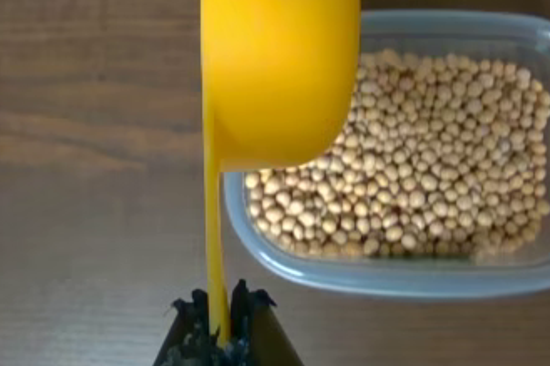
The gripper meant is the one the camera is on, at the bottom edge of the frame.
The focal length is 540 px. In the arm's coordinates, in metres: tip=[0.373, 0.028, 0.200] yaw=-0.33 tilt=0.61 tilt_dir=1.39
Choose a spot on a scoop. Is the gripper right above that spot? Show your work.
Scoop: pixel (278, 12)
Going straight down, the gripper lands at: (249, 277)
Gap right in the picture ≈ 0.014 m
Gap up in the picture ≈ 0.062 m
Picture right, in the arm's axes = (cos(yaw), sin(yaw)) = (cos(-0.33), sin(-0.33)) = (0.946, -0.324)
Picture up, in the arm's axes = (-sin(yaw), cos(yaw)) = (0.324, 0.946)
Move = gap right * picture right + gap up * picture up = 0.014 * (0.946, -0.324) + 0.062 * (0.324, 0.946) = (0.033, 0.054) m
Target = tip + move = (0.373, 0.028) + (0.033, 0.054) = (0.406, 0.082) m
Distance to move = sqrt(0.033^2 + 0.054^2) = 0.063 m
Lined up (within 0.02 m)? 0.063 >= 0.02, so no
